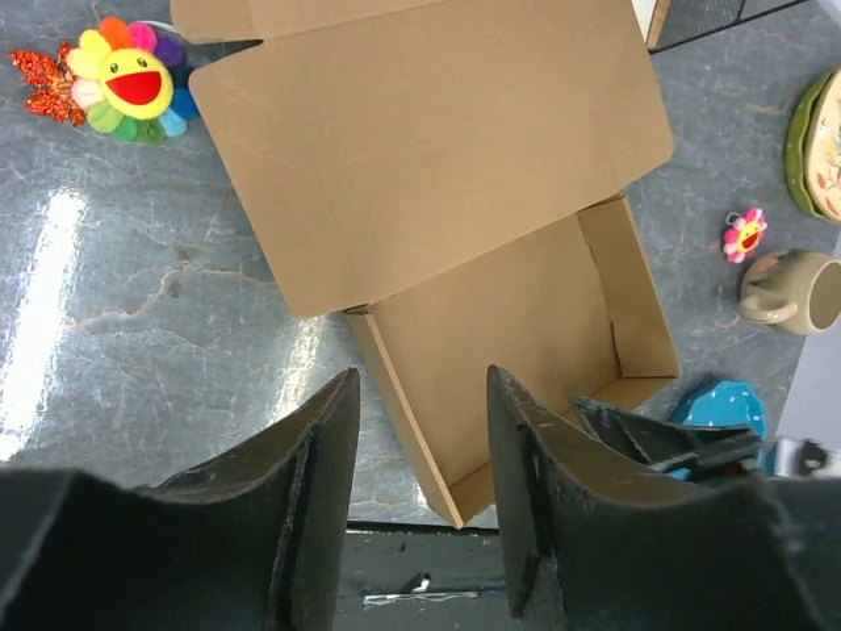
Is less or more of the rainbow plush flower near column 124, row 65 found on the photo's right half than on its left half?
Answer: less
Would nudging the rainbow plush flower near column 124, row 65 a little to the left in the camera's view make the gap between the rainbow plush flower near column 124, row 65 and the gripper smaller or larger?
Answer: larger
